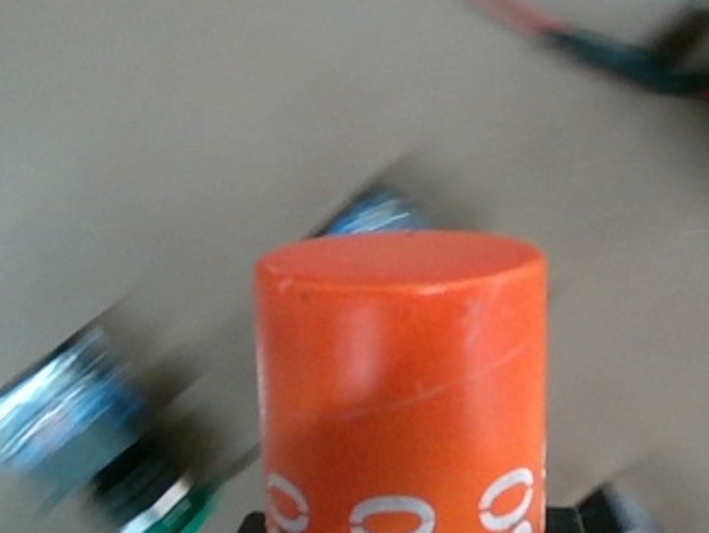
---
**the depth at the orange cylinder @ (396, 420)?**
0.113 m

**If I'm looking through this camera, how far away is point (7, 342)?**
0.309 m

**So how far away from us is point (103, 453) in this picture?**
0.292 m

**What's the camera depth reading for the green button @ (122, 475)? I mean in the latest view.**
0.298 m

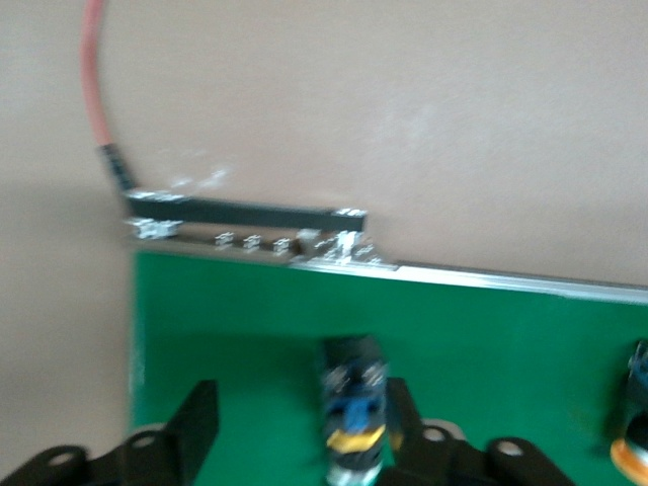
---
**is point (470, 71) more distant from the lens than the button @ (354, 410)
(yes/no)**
Yes

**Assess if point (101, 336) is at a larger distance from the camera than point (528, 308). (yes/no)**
Yes

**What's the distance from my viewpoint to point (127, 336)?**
0.267 m

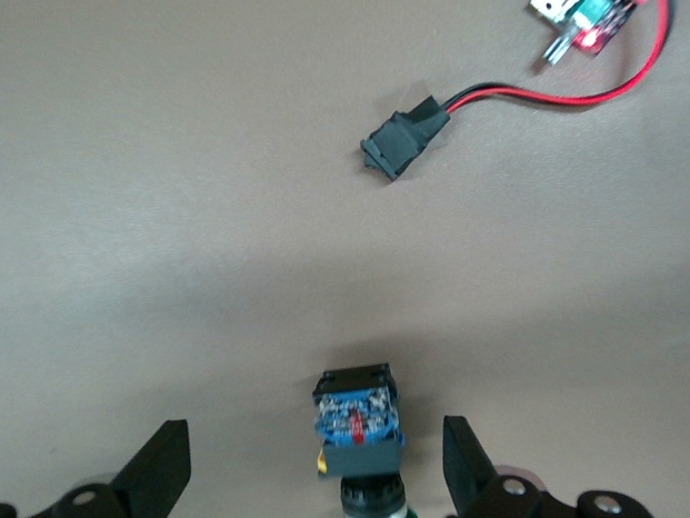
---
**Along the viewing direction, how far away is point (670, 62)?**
0.174 m

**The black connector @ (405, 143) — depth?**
0.177 m

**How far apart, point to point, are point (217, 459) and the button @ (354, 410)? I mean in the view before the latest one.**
0.086 m

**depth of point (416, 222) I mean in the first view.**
0.299 m

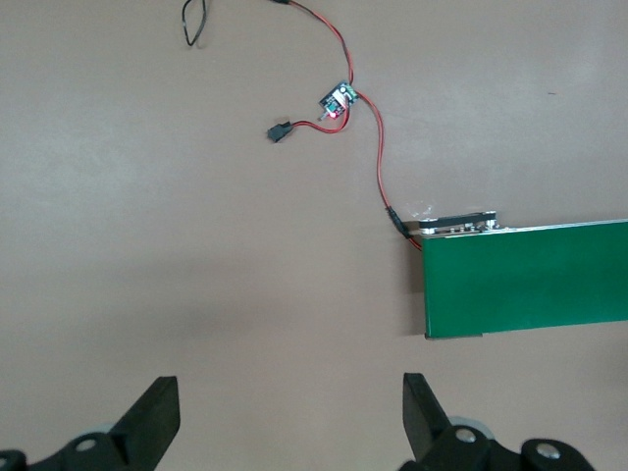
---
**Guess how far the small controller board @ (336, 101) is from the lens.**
0.569 m

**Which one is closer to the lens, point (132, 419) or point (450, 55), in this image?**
Point (132, 419)

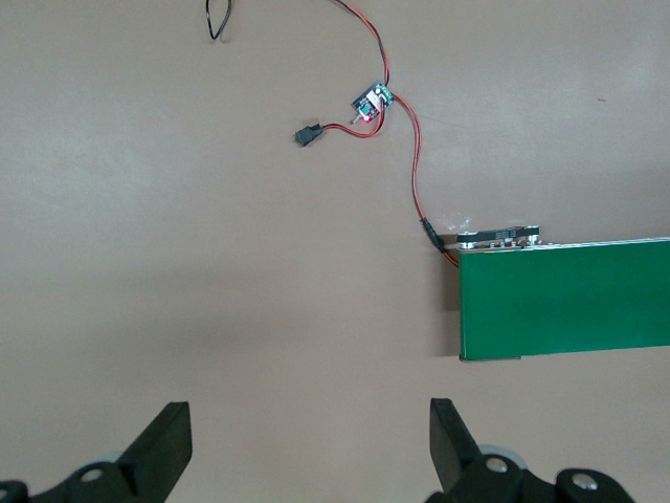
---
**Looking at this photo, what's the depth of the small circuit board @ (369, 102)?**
0.562 m

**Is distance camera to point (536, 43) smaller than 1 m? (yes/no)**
Yes

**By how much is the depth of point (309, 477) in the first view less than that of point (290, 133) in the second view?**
0.129 m

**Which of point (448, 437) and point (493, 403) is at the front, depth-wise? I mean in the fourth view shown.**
Point (448, 437)

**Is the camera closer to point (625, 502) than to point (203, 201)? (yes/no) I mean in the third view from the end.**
Yes

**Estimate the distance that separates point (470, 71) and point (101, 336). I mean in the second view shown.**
0.302 m

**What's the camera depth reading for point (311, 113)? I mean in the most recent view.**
0.572 m

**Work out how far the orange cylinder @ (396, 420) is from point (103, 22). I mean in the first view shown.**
0.211 m

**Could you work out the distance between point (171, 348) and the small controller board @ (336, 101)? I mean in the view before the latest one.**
0.481 m

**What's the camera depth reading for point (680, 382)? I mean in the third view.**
0.189 m

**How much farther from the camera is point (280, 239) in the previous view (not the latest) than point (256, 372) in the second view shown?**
0.401 m

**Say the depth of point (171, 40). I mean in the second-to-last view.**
0.563 m

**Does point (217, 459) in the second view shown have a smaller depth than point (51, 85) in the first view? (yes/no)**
Yes

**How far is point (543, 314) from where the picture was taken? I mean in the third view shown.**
0.192 m

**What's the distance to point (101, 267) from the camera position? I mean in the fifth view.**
0.607 m

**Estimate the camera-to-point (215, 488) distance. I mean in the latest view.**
0.667 m

